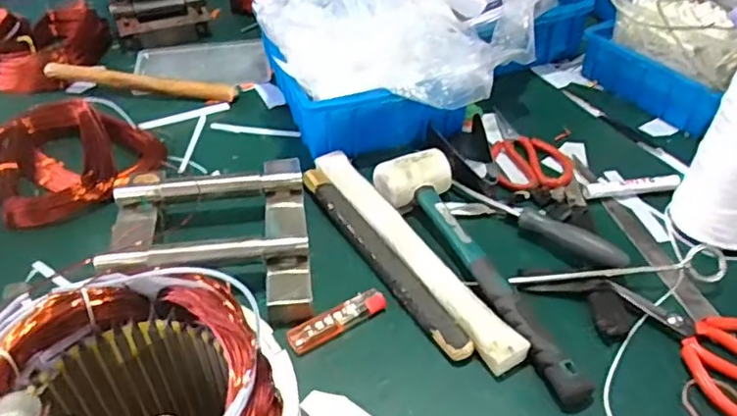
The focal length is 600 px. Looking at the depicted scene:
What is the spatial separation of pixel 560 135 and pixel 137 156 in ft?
1.56

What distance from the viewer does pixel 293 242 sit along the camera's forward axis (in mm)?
518

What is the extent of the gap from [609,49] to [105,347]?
0.66 m

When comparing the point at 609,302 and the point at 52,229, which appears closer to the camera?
the point at 609,302

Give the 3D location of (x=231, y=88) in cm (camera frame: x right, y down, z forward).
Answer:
(-17.0, -14.8, 74.6)

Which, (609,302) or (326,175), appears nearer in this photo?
(609,302)

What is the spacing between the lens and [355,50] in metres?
0.67

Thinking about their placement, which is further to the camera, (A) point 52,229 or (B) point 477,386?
(A) point 52,229

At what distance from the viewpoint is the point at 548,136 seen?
691mm

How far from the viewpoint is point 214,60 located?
84.5cm

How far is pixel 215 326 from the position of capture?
11.53 inches

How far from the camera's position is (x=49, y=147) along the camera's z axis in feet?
2.25

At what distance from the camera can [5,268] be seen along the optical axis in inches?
22.21

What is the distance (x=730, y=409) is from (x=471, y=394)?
18.8 centimetres

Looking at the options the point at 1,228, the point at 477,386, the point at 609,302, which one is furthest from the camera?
the point at 1,228

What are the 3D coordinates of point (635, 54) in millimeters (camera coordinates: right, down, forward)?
(317, -182, 710)

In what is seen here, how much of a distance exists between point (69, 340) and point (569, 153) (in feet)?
1.75

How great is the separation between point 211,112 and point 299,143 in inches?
5.33

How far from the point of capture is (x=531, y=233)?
0.58 m

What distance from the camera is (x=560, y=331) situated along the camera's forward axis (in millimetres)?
498

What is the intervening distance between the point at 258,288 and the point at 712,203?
421mm

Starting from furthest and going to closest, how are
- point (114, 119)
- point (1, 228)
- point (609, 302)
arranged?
point (114, 119)
point (1, 228)
point (609, 302)

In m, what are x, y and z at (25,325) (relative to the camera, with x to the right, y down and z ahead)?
(-0.164, 0.056, 0.287)
